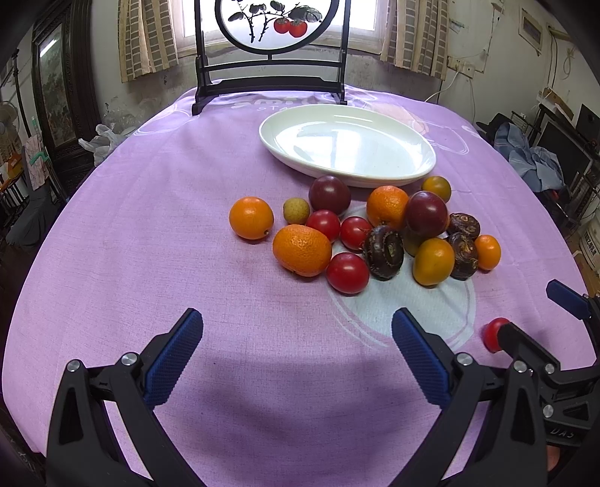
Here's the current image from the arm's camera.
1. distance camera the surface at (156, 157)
11.6 in, roughly.
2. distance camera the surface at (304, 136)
12.8 in, roughly.
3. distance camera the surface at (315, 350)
5.7 in, roughly.
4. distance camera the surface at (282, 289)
6.9 in, roughly.
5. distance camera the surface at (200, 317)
4.2 in, roughly.
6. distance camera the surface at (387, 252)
6.7 in, roughly.
